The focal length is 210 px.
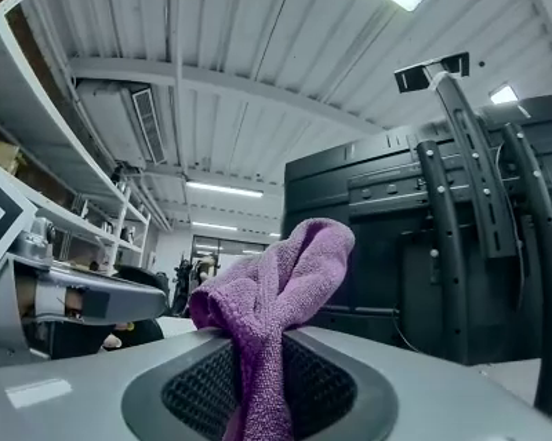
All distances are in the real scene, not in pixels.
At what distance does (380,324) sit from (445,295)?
0.18 m

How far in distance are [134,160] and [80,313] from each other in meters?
3.02

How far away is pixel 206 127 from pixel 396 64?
2096 millimetres

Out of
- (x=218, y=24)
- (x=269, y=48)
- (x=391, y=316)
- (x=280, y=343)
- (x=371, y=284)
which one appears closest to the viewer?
(x=280, y=343)

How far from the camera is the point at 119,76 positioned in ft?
4.22

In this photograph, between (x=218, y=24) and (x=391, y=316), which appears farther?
(x=218, y=24)

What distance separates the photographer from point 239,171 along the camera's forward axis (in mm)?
3329

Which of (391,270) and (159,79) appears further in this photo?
(159,79)

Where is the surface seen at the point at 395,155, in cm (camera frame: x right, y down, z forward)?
(36.3, -19.6, 57.1)

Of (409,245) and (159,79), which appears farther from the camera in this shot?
(159,79)

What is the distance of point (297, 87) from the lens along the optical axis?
68.85 inches

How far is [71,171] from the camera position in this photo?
1.21 meters

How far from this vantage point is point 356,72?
1521mm

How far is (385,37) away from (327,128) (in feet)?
3.84

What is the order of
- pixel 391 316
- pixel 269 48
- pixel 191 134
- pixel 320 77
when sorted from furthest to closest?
pixel 191 134, pixel 320 77, pixel 269 48, pixel 391 316

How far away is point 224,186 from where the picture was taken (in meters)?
3.07

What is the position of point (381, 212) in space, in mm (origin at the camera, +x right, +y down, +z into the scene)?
(252, -17, 470)

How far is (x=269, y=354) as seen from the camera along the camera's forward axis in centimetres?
8.7

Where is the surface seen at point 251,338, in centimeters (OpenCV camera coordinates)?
(-1.0, 5.2, 8.4)

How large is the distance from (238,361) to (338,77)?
2.09m

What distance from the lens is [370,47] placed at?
1273mm

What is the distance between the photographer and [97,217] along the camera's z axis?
7.176ft

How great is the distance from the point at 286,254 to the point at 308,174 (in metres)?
0.69
